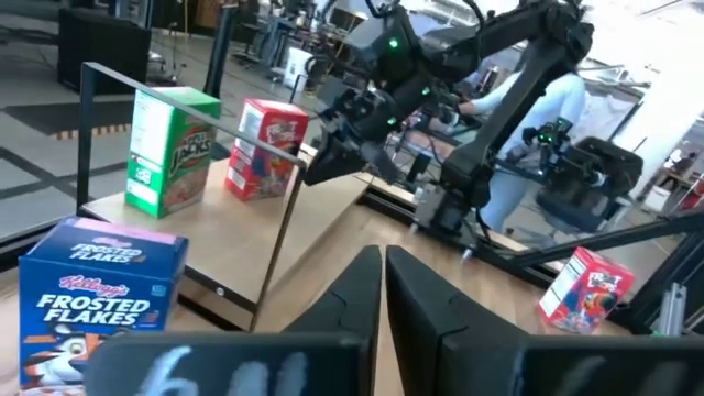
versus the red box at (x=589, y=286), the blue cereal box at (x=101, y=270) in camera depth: closer
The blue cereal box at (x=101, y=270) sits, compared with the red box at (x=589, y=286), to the left in the photo.
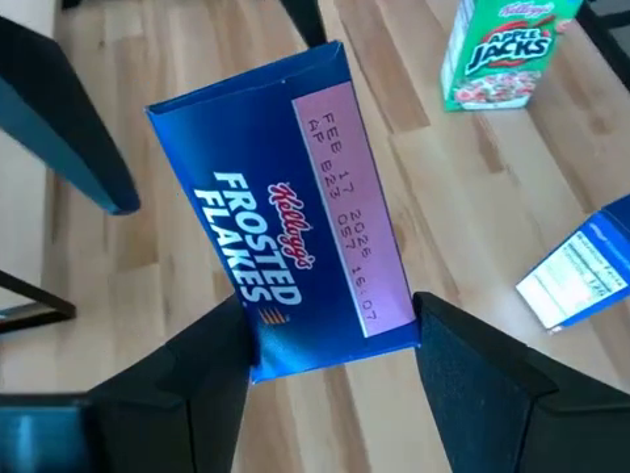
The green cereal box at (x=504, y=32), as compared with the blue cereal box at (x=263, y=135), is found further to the right in the image.
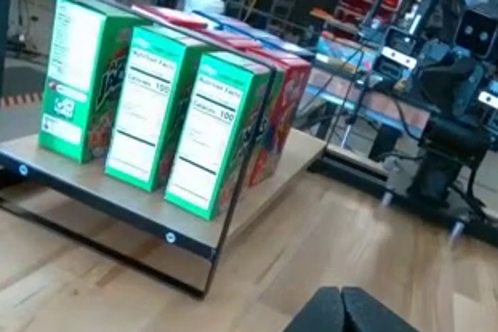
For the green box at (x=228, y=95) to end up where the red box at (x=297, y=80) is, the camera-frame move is 4.9 cm to the right, 4.4 cm up and 12.3 cm forward.
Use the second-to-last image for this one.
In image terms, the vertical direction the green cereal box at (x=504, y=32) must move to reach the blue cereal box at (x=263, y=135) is down.
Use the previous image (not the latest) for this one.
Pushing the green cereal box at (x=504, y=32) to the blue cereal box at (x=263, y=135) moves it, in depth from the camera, closer
